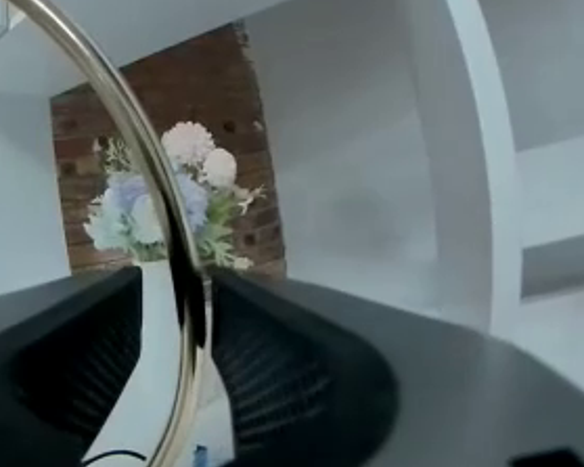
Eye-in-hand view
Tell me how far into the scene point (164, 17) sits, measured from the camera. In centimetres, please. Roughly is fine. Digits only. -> 30
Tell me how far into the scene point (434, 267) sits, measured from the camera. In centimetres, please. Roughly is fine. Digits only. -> 68
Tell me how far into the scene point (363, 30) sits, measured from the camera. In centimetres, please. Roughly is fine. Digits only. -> 60
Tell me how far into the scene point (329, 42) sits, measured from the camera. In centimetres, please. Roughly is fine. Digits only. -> 67
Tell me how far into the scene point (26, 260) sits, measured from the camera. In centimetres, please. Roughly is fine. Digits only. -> 50
